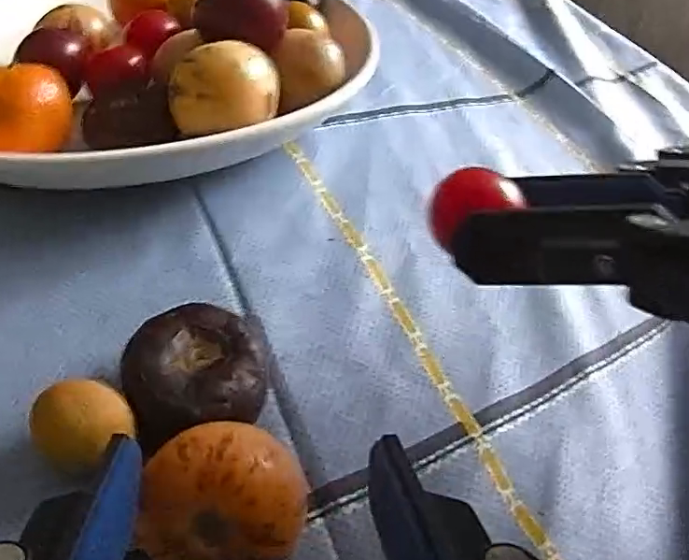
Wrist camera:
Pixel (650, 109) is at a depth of three hundred fifty-six millimetres.
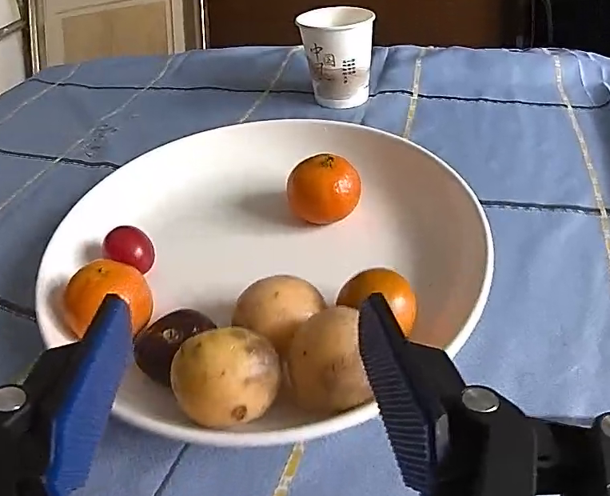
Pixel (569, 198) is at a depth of three hundred eighteen millimetres.
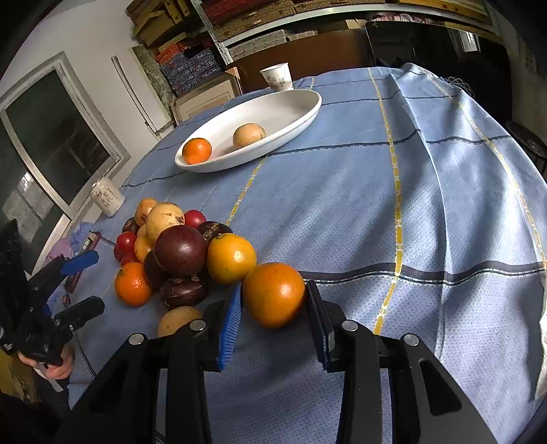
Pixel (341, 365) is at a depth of sixty-five millimetres.
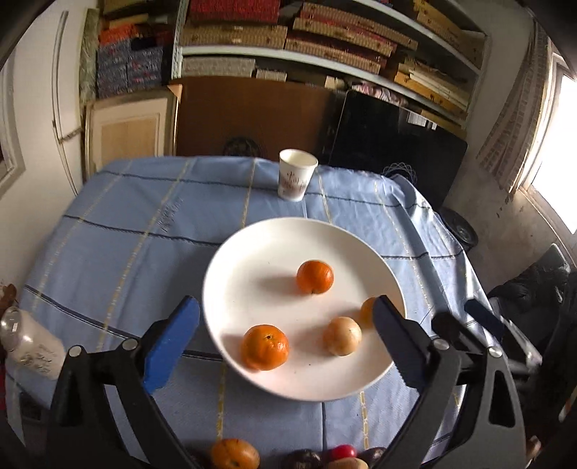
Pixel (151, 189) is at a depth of three hundred eighty millimetres.
